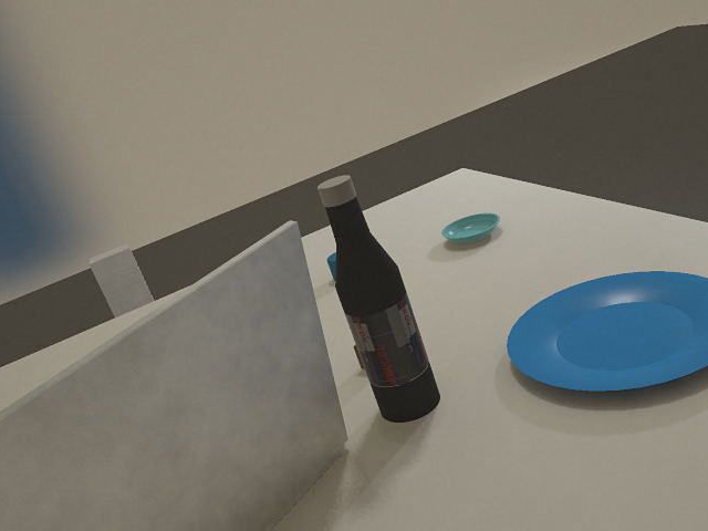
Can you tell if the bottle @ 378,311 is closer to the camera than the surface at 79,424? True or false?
false
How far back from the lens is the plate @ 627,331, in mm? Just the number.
698
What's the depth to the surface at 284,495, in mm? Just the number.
611
